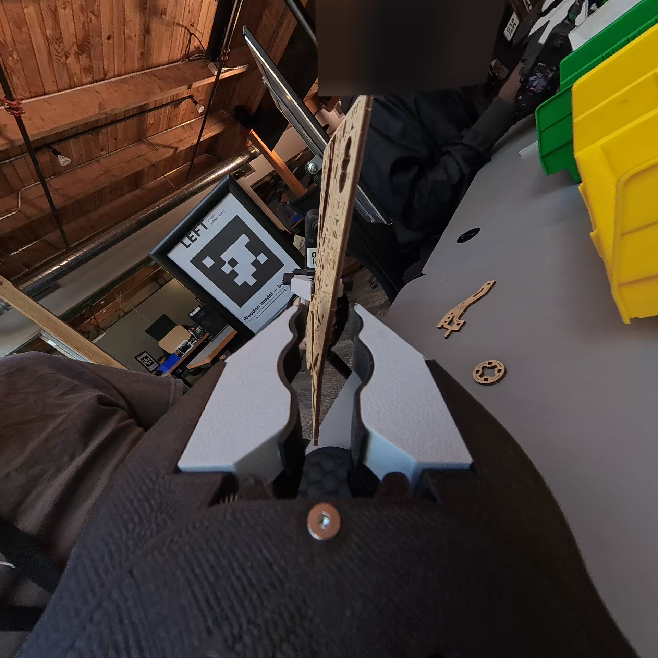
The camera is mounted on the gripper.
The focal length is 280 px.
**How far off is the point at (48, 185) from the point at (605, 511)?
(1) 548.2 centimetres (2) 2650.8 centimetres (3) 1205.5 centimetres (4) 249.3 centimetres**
1

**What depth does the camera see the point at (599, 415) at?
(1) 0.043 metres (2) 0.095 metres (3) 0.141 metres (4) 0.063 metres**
3

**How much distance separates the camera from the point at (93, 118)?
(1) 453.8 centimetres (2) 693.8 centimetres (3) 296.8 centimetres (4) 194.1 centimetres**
3

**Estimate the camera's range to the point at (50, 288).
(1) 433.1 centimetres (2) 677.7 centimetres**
1

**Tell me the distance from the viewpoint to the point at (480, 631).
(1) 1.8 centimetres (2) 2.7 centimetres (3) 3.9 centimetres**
3

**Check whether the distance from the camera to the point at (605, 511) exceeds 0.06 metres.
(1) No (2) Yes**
2

